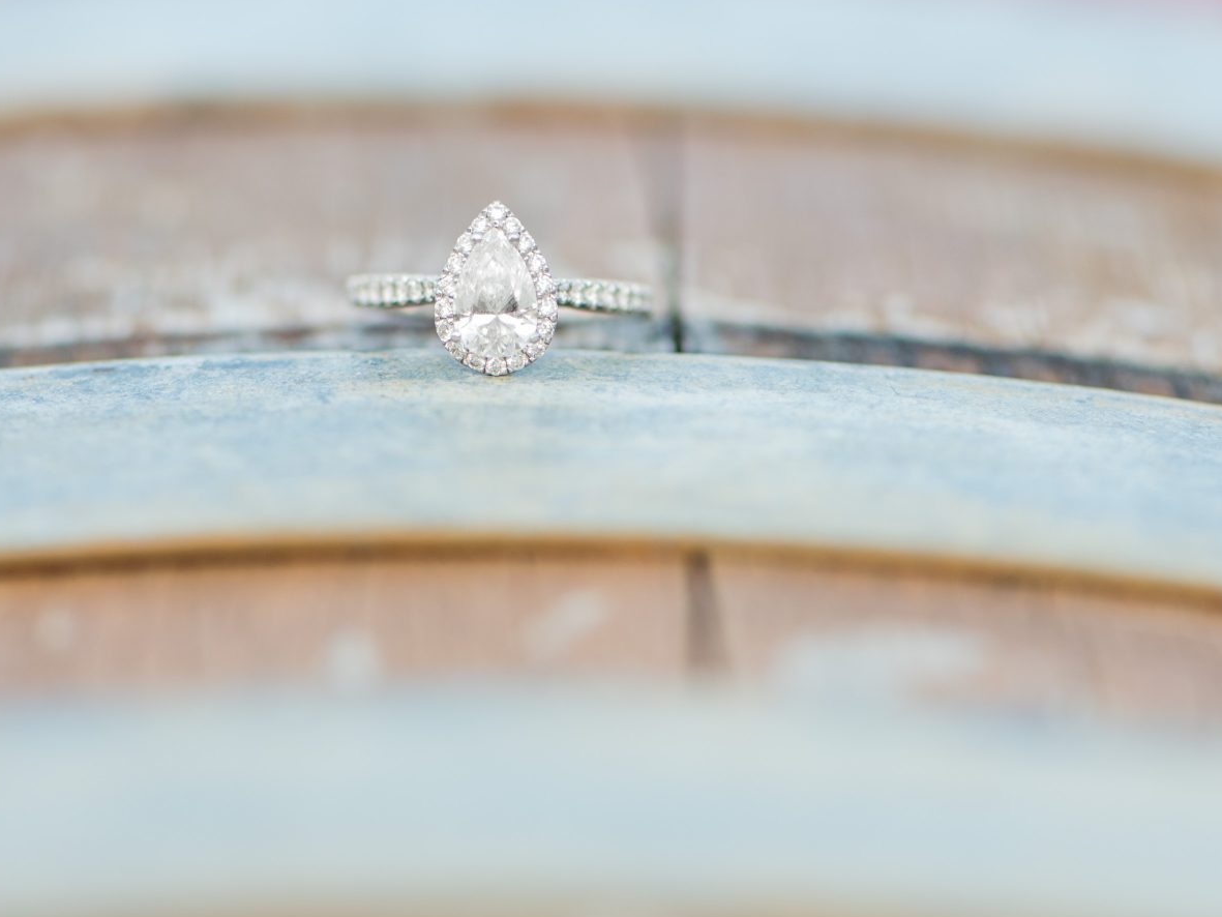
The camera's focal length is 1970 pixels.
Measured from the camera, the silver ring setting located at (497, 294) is 13 cm away.
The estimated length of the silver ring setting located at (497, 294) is 2 cm.
